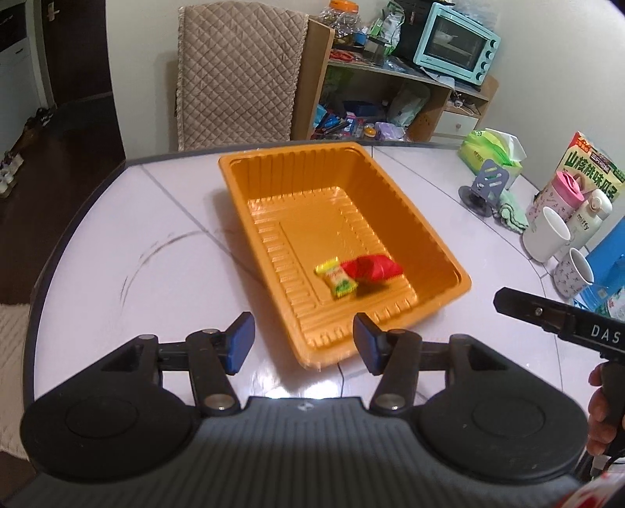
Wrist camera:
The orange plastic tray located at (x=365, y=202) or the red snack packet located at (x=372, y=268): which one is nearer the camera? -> red snack packet
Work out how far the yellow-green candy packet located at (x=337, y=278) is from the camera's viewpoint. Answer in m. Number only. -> 0.329
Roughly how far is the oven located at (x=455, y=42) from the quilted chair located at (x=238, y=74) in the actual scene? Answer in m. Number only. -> 0.918
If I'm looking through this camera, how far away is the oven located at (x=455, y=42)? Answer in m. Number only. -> 0.897
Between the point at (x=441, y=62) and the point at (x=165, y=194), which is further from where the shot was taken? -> point at (x=441, y=62)
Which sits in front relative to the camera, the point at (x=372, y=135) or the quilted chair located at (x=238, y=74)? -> quilted chair located at (x=238, y=74)
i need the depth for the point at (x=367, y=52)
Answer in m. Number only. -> 0.872
